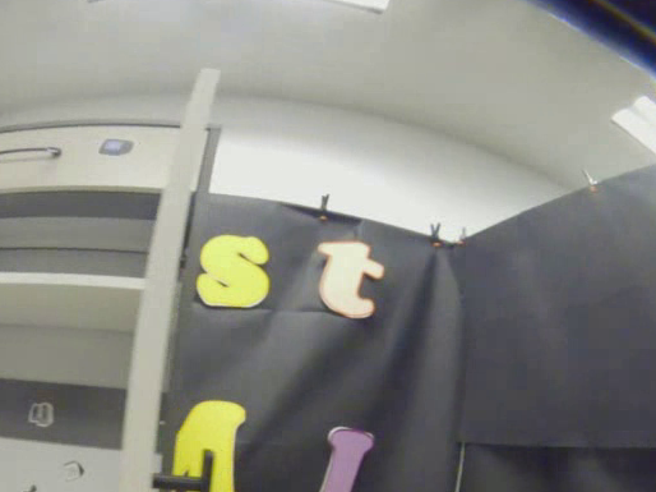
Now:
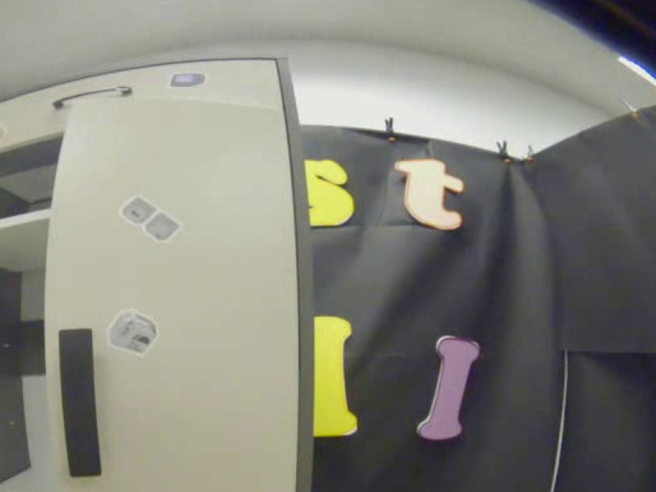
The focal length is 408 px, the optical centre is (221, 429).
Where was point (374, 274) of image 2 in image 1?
[277, 360]
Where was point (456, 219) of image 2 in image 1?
[368, 307]
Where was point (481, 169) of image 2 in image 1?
[408, 253]
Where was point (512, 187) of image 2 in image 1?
[435, 272]
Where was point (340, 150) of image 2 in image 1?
[269, 227]
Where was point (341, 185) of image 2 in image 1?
[260, 266]
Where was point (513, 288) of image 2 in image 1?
[419, 378]
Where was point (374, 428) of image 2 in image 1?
out of view
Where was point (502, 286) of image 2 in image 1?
[406, 376]
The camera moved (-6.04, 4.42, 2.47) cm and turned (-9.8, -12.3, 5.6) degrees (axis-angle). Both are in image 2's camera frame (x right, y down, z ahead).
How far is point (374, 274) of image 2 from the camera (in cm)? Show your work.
In image 1: (277, 360)
Lens distortion: too large to triangulate
Depth by eye ≈ 89.6 cm
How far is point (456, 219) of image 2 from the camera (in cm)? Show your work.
In image 1: (368, 307)
Lens distortion: too large to triangulate
Depth by eye ≈ 83.2 cm
